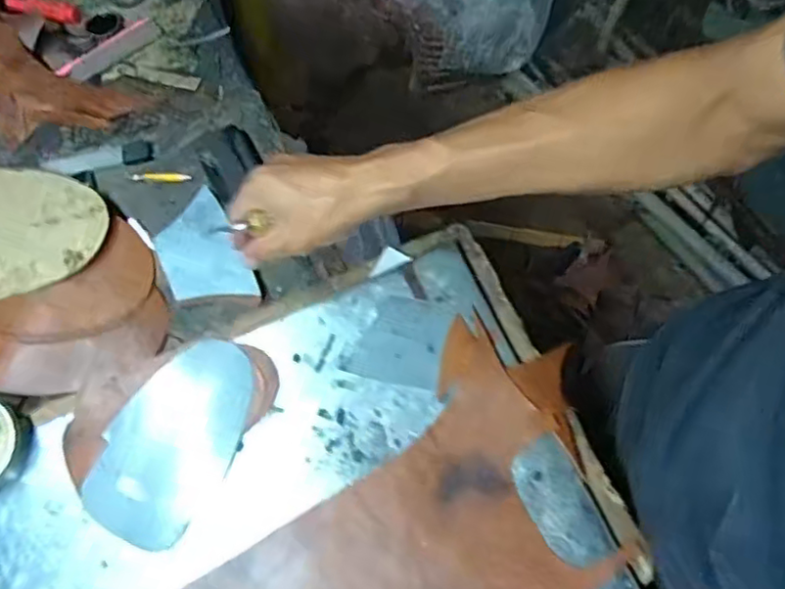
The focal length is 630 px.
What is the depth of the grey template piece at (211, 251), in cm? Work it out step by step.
Opposite edges: (203, 185), (258, 295)
Real size parallel to the image plane ≈ 11.5 cm
Apparent size = √((258 - 203)² + (295 - 185)²) = 123 px
Depth = focal length · real size / apparent size = 630 · 11.5 / 123 = 58.9 cm
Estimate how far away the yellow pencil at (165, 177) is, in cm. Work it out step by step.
Opposite edges: (132, 177), (191, 178)
Real size parallel to the image plane ≈ 6.0 cm
Apparent size = √((191 - 132)² + (178 - 177)²) = 59 px
Depth = focal length · real size / apparent size = 630 · 6.0 / 59 = 64.1 cm
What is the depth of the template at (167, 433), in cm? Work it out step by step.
Opposite edges: (240, 346), (108, 533)
Real size parallel to the image plane ≈ 18.4 cm
Apparent size = √((240 - 108)² + (533 - 346)²) = 229 px
Depth = focal length · real size / apparent size = 630 · 18.4 / 229 = 50.6 cm
